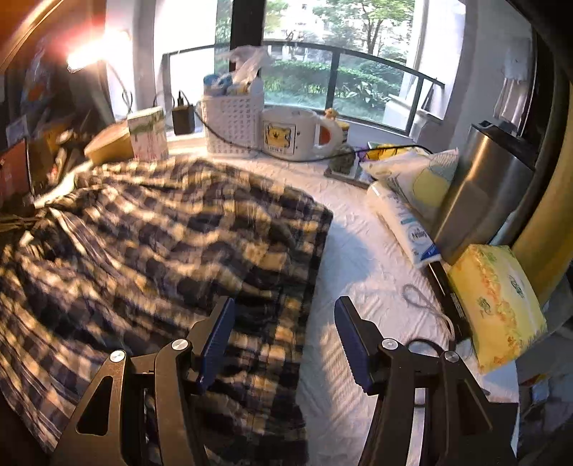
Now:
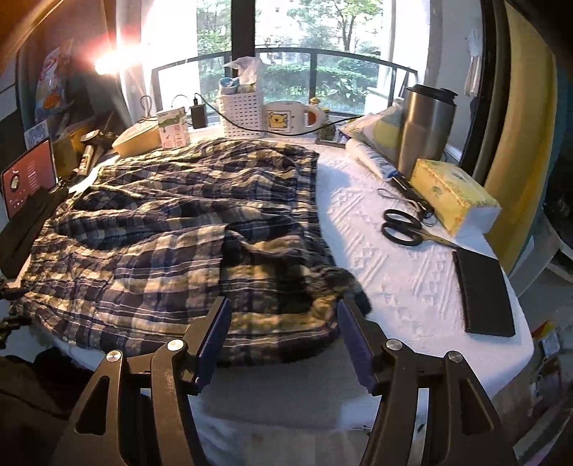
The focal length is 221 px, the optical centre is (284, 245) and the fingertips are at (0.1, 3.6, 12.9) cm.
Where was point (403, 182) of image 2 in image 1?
[441, 279]
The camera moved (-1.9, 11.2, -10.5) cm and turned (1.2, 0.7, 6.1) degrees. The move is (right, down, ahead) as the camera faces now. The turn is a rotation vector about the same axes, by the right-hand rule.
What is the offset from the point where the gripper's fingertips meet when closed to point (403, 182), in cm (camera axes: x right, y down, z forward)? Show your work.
Same point in image 1: (441, 279)
Lens distortion: too large to triangulate
Depth by eye ≈ 28.2 cm
Right of the camera ≈ 17.5 cm
Down from the camera ≈ -9.2 cm
Offset = (right, down, depth) - fingertips = (17.5, -9.2, 28.2) - (0.1, 3.6, 12.9) = (17.4, -12.8, 15.3) cm
Between the fingers? no
